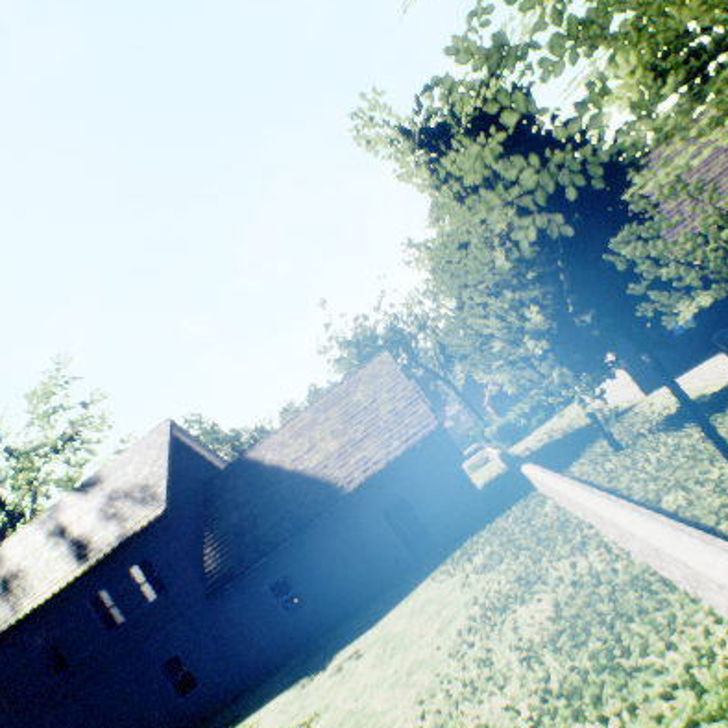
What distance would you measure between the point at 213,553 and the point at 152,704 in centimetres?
561

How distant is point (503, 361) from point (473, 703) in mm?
9516

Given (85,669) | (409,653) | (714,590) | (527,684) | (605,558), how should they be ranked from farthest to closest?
(85,669)
(409,653)
(605,558)
(527,684)
(714,590)

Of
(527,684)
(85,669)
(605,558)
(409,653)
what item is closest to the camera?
(527,684)

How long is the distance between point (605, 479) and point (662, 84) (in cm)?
1218

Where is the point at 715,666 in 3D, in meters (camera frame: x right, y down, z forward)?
(3.00, 2.57, 4.76)

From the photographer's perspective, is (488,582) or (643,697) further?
(488,582)

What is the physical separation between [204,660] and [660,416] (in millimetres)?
17720

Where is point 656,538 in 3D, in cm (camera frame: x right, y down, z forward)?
(307, 183, 595)

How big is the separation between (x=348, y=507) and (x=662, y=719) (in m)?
17.1

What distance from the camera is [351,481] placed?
21.4 meters

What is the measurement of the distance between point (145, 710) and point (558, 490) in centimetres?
1854

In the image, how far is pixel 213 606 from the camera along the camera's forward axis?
21640 millimetres

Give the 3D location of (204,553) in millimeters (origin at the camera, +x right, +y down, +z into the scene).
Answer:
(-6225, 7513, 23385)

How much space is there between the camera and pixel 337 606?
20.9 metres

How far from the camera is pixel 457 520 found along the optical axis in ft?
67.7

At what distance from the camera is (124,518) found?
922 inches

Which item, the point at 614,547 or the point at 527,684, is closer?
the point at 527,684

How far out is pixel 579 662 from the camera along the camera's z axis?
645 centimetres

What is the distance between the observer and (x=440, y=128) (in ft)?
31.9

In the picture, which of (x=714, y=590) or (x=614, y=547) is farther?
(x=614, y=547)

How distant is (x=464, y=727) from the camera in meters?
6.96

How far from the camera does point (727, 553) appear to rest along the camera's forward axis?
4578 mm
